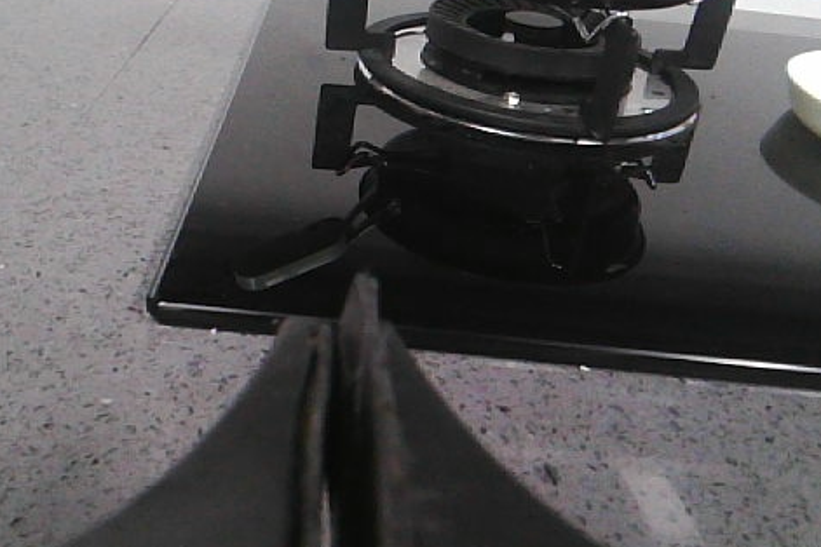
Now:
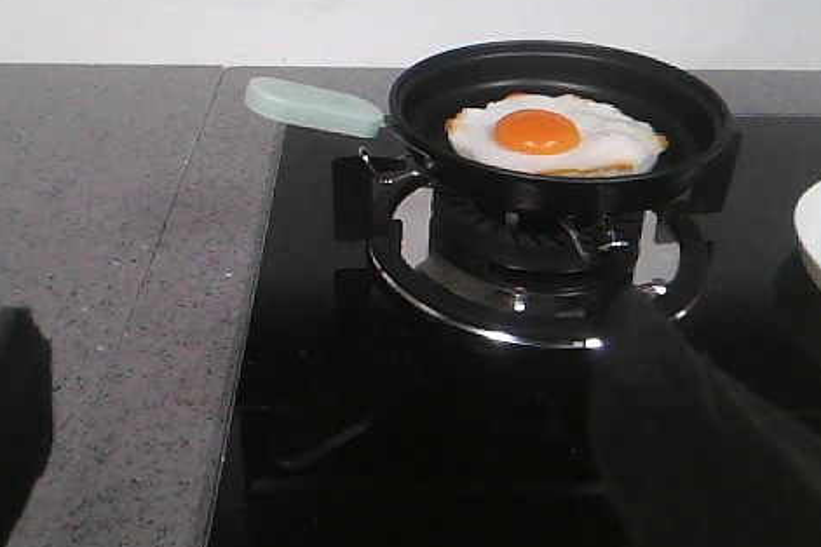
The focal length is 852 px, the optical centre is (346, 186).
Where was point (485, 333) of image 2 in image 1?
[479, 127]
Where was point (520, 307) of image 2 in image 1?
[515, 103]
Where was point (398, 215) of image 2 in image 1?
[392, 34]
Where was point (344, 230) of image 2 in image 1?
[334, 37]
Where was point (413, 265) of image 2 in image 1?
[406, 73]
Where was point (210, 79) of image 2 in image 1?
out of view
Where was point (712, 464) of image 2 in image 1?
on the gripper
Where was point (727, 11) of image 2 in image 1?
out of view
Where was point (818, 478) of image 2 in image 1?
on the gripper
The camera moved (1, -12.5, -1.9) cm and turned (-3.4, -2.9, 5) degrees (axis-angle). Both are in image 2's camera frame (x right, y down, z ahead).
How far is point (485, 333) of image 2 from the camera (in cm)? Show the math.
Same point in image 1: (479, 127)
Lens distortion: small
Without the rotation = (479, 127) rotated by (3.4, 2.9, -5) degrees = (517, 62)
Shift in y = 62 - 333 = -271 px
Pixels from centre = 62 - 186 = -124 px
Depth = (focal length * move down - pixels from centre * move ahead) / shift = (852 * (-12.5) - (-124) * (-1.9)) / (-271) = (-10650 - 235.6) / (-271) = -10885.6 / (-271) = 40.2 cm
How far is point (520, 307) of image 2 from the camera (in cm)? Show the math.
Same point in image 1: (515, 103)
Lens distortion: small
Without the rotation = (515, 103) rotated by (3.4, 2.9, -5) degrees = (552, 34)
Shift in y = 34 - 307 = -273 px
Pixels from centre = 34 - 186 = -152 px
Depth = (focal length * move down - pixels from centre * move ahead) / shift = (852 * (-12.5) - (-152) * (-1.9)) / (-273) = (-10650 - 288.8) / (-273) = -10938.8 / (-273) = 40.1 cm
